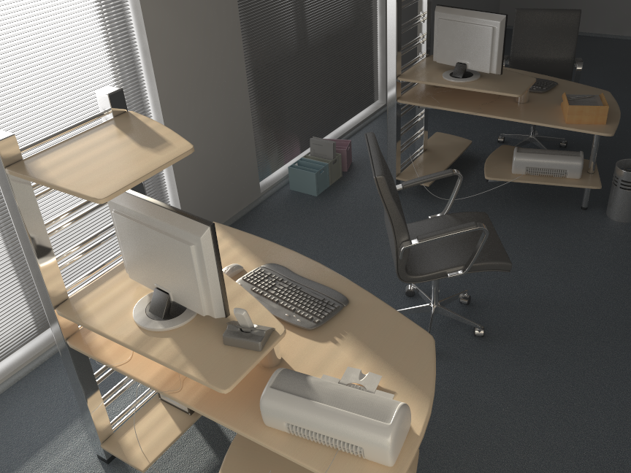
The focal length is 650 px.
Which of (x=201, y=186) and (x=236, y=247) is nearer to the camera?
(x=236, y=247)

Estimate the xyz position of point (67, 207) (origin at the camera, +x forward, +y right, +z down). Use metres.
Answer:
(3.47, -1.33, -0.16)

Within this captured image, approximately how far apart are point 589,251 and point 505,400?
4.72 ft

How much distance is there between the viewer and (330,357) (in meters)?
2.33

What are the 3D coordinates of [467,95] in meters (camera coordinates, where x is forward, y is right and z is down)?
(4.40, 1.04, -0.96)

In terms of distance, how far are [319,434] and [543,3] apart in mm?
7446

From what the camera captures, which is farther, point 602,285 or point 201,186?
point 201,186

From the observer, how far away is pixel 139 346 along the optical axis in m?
2.20

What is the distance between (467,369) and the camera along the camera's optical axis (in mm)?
3247

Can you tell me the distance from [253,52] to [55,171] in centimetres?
267

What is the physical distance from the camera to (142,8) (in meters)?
3.48

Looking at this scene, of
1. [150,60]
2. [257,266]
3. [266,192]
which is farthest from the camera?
[266,192]

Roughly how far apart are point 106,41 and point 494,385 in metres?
2.74

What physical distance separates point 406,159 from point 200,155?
1.86 m

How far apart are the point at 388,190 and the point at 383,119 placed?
3315mm

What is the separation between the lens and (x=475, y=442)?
9.42 feet

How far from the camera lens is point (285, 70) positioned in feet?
15.9

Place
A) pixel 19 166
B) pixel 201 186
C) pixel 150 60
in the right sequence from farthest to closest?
1. pixel 201 186
2. pixel 150 60
3. pixel 19 166

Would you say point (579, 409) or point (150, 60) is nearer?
point (579, 409)

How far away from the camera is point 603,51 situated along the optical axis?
728 centimetres

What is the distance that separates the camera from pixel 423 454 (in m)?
2.84

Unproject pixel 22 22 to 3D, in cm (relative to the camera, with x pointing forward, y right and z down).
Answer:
(300, -137, -100)

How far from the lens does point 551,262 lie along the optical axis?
397 cm
